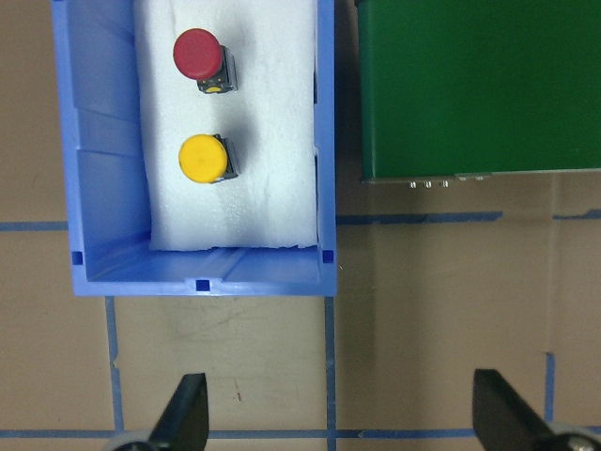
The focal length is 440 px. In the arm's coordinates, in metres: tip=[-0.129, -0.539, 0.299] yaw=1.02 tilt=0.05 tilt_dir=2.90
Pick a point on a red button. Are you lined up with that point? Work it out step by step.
Red button: at (197, 49)
Where the gripper would land: (324, 289)
Gap right in the image ≈ -0.094 m
Gap up in the image ≈ 0.186 m
Image right, in the arm's axes = (cos(yaw), sin(yaw)) = (cos(1.02), sin(1.02)) = (0.523, 0.852)
Image up, in the arm's axes = (-sin(yaw), cos(yaw)) = (-0.852, 0.523)
Move = gap right · image right + gap up · image up = -0.094 · (0.523, 0.852) + 0.186 · (-0.852, 0.523) = (-0.208, 0.017) m
Target = tip + move = (-0.129, -0.539) + (-0.208, 0.017) = (-0.337, -0.522) m
Distance to move = √((-0.208)² + 0.017²) = 0.209 m
Lined up (within 0.02 m)? 0.209 ≥ 0.02, so no
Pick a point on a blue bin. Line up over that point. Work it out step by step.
Blue bin: at (114, 262)
Where the gripper would land: (324, 289)
Gap right in the image ≈ -0.179 m
Gap up in the image ≈ 0.018 m
Image right, in the arm's axes = (cos(yaw), sin(yaw)) = (cos(1.02), sin(1.02)) = (0.523, 0.852)
Image up, in the arm's axes = (-sin(yaw), cos(yaw)) = (-0.852, 0.523)
Move = gap right · image right + gap up · image up = -0.179 · (0.523, 0.852) + 0.018 · (-0.852, 0.523) = (-0.109, -0.143) m
Target = tip + move = (-0.129, -0.539) + (-0.109, -0.143) = (-0.238, -0.682) m
Distance to move = √((-0.109)² + (-0.143)²) = 0.180 m
Lined up before the move (within 0.02 m)? 0.180 ≥ 0.02, so no
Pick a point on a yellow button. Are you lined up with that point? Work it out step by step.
Yellow button: at (203, 157)
Where the gripper would land: (324, 289)
Gap right in the image ≈ -0.094 m
Gap up in the image ≈ 0.103 m
Image right, in the arm's axes = (cos(yaw), sin(yaw)) = (cos(1.02), sin(1.02)) = (0.523, 0.852)
Image up, in the arm's axes = (-sin(yaw), cos(yaw)) = (-0.852, 0.523)
Move = gap right · image right + gap up · image up = -0.094 · (0.523, 0.852) + 0.103 · (-0.852, 0.523) = (-0.137, -0.026) m
Target = tip + move = (-0.129, -0.539) + (-0.137, -0.026) = (-0.266, -0.565) m
Distance to move = √((-0.137)² + (-0.026)²) = 0.139 m
Lined up (within 0.02 m)? 0.139 ≥ 0.02, so no
